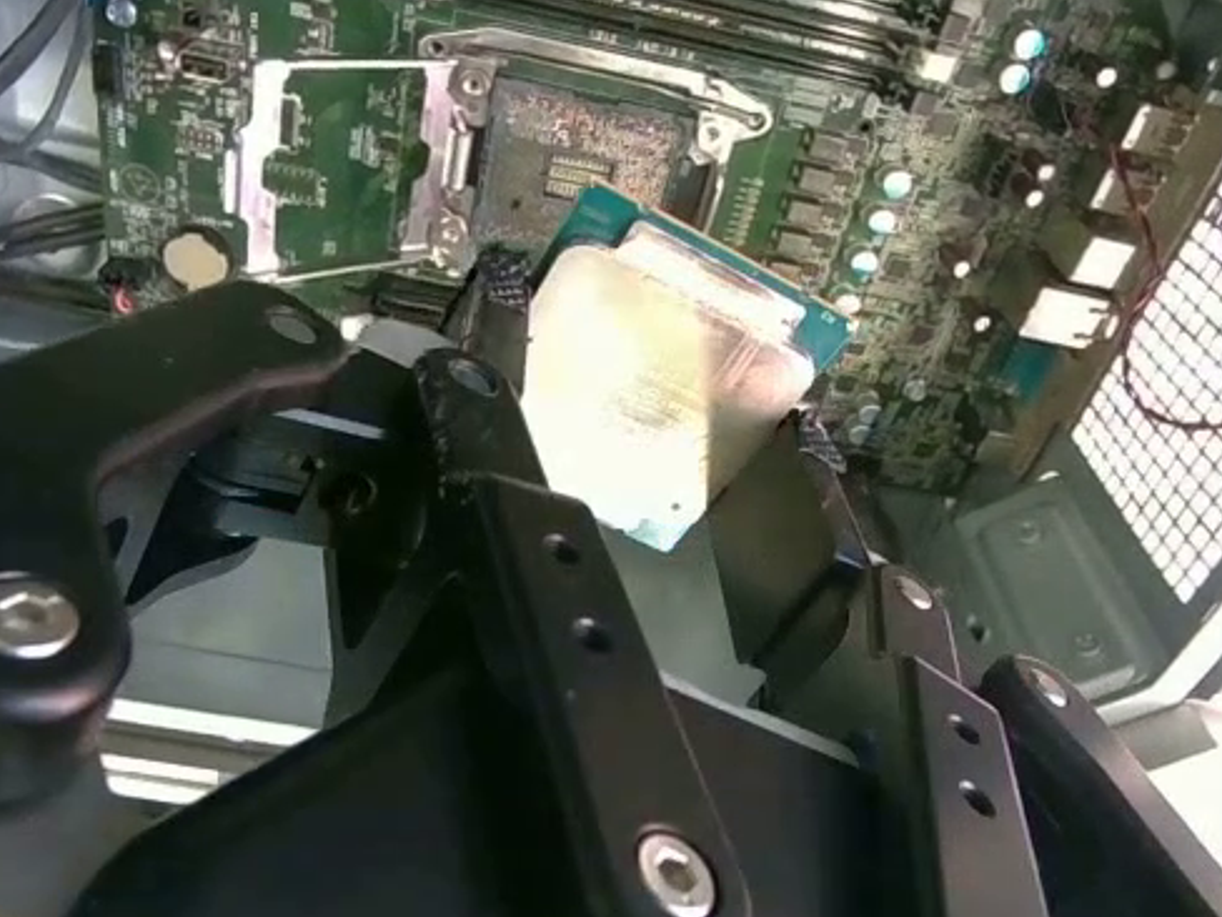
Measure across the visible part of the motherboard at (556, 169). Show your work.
True span: about 29.6 cm
Edge pixels: (108, 169), (1105, 169)
Span in pixels = 1105 - 108 = 997 px
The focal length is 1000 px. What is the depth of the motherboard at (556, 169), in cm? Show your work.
Distance = focal length * true span / span in pixels = 1000 * 29.6 / 997 = 29.7 cm
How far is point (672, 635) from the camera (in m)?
0.287
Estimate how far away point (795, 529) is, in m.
0.136
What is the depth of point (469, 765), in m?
0.071
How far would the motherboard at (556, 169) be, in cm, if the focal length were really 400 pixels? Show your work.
Distance = focal length * true span / span in pixels = 400 * 29.6 / 997 = 11.9 cm
